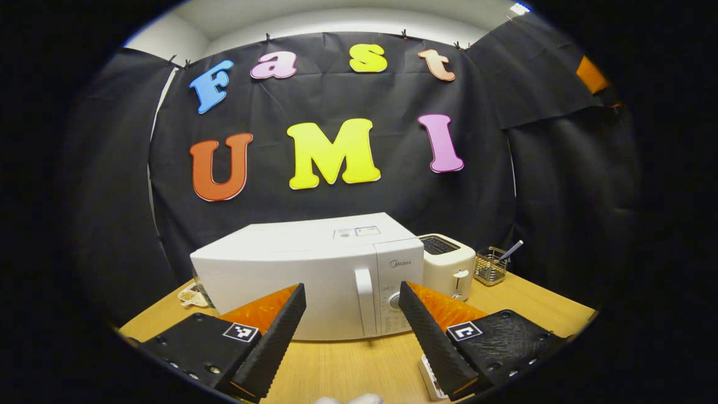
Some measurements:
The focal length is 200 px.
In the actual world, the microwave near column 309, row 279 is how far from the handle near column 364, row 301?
about 8.6 cm

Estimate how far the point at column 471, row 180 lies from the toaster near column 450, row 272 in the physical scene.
about 58.0 cm

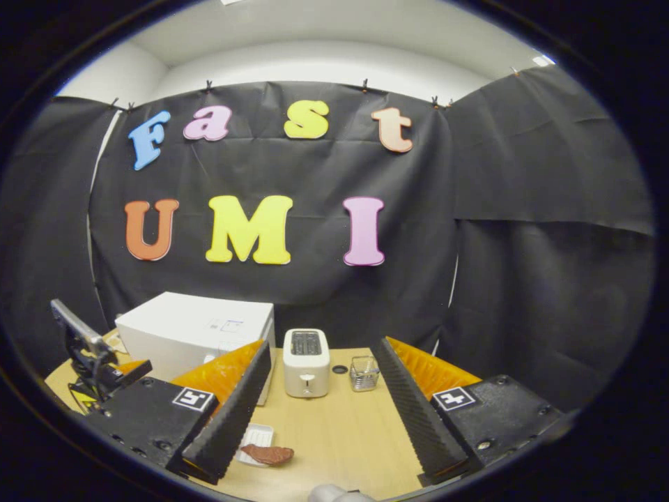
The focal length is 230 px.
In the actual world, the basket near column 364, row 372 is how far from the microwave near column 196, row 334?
about 46.7 cm

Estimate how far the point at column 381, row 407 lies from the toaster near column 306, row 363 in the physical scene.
about 26.6 cm

